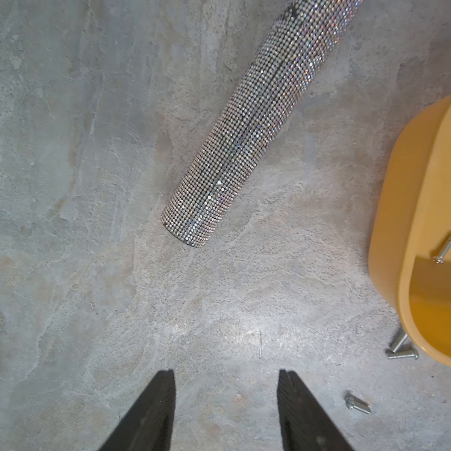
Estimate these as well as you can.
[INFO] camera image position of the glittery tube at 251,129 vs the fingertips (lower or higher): higher
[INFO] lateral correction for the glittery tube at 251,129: right
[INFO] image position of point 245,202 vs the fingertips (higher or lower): higher
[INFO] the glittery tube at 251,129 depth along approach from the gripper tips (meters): 0.11
